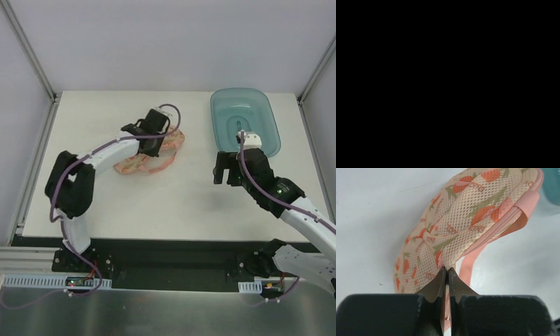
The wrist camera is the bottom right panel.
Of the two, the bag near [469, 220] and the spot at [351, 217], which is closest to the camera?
the bag near [469, 220]
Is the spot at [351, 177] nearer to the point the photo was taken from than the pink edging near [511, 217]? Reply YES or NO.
NO
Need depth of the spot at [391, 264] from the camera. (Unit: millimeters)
298 millimeters
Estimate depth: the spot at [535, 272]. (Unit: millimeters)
361 millimeters
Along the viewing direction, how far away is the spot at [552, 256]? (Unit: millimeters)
363 millimeters
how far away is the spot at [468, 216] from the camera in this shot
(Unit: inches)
5.7 inches
